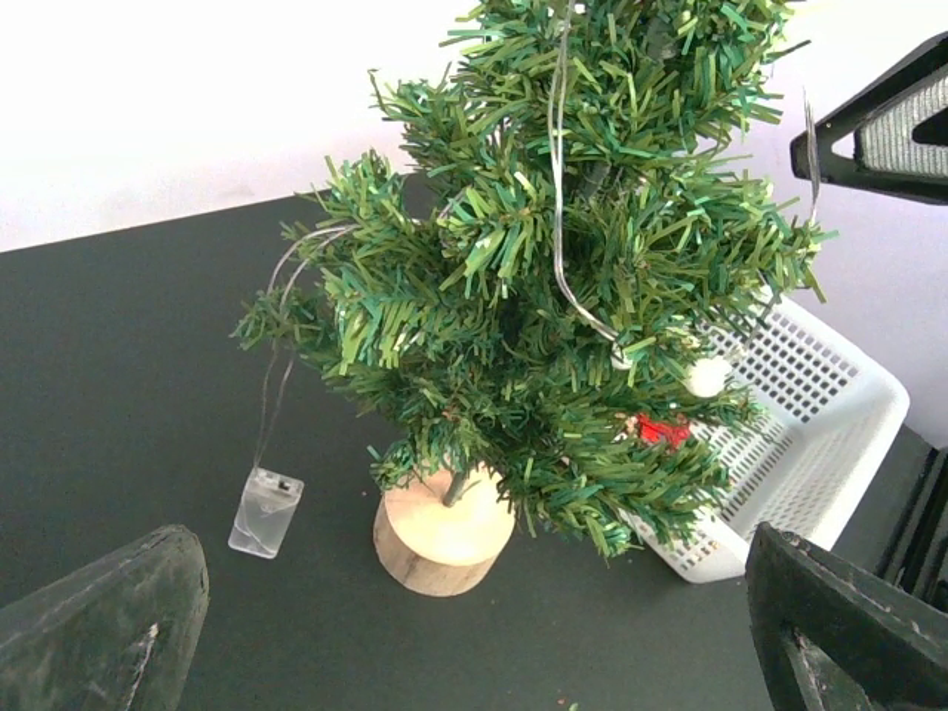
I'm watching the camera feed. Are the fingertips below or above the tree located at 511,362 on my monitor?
below
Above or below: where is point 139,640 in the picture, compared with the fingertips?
below
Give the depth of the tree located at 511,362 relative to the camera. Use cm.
25.5 centimetres
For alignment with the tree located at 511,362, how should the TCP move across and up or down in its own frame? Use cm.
1.3 centimetres to the right; 4.0 centimetres down
